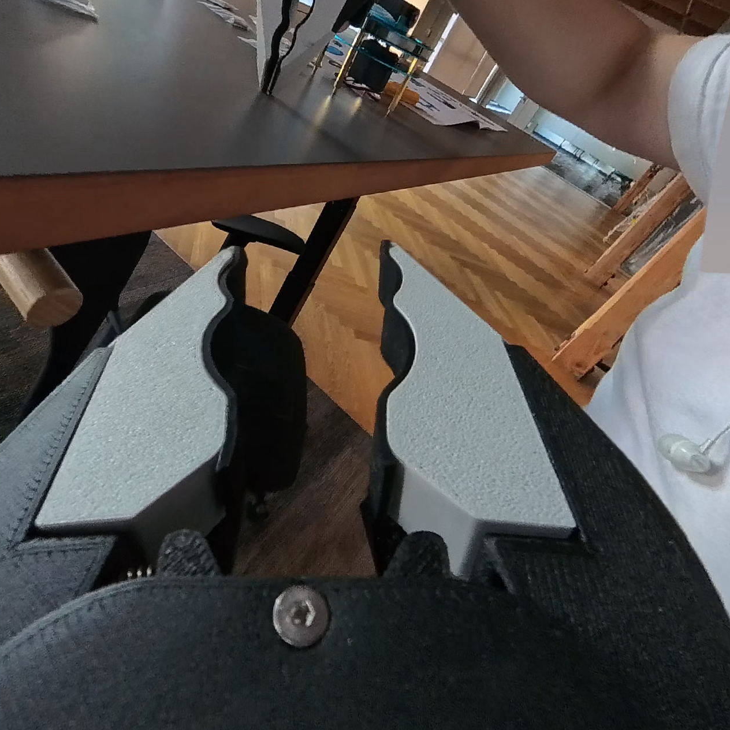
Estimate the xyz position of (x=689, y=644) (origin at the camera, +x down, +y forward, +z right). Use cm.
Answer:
(2.9, 6.1, 3.5)

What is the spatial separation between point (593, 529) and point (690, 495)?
0.668ft

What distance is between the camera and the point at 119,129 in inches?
7.07

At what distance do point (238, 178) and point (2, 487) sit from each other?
7.40 inches

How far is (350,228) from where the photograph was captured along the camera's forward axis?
3.07 meters

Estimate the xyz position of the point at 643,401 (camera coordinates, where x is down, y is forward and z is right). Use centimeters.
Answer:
(1.5, 28.5, 15.1)

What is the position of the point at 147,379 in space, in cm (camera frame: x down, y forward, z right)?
(0.2, 8.3, -4.1)

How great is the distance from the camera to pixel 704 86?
0.32m

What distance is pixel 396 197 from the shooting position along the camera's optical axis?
4024 mm

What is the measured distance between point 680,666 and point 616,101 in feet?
1.47

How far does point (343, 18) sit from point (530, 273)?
4203mm

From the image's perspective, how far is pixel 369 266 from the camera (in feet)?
9.27

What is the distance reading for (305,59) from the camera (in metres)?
0.31

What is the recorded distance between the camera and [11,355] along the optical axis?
1.32 m

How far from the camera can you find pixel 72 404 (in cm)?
7.8

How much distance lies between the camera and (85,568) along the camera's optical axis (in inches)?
2.35

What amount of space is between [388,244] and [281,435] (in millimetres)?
890
